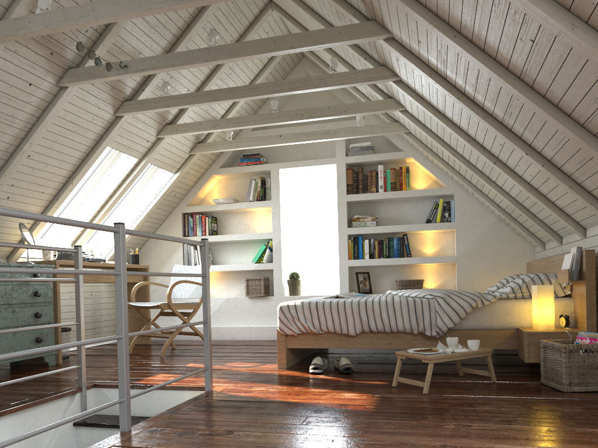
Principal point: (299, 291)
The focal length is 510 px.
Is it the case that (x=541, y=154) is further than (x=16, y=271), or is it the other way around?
(x=541, y=154)

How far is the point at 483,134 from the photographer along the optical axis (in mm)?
3009

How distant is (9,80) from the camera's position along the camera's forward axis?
3.00m

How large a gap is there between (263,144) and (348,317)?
2266 millimetres

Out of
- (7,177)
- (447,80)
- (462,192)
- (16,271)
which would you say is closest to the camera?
(16,271)

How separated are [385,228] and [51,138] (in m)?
3.00

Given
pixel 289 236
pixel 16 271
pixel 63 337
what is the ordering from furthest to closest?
pixel 289 236
pixel 63 337
pixel 16 271

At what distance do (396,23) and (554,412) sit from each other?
197cm

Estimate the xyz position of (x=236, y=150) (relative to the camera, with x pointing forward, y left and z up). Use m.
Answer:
(5.50, 0.67, 1.50)

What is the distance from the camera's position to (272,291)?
5579 mm

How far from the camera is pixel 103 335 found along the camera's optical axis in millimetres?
5351

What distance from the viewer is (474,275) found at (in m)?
4.84

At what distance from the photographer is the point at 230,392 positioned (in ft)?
8.96

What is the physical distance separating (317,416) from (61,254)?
313 cm

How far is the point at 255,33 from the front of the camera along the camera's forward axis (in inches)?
169

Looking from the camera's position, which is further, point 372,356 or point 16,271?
point 372,356

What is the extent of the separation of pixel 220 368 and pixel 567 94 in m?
2.58

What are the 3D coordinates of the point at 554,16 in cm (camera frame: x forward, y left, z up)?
(147, -73, 78)

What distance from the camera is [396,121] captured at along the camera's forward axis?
453 centimetres

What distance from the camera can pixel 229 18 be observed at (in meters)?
3.99

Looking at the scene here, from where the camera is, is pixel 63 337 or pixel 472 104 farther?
pixel 63 337

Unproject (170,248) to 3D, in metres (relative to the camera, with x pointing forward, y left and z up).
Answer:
(5.67, 1.41, 0.46)

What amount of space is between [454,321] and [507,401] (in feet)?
2.45
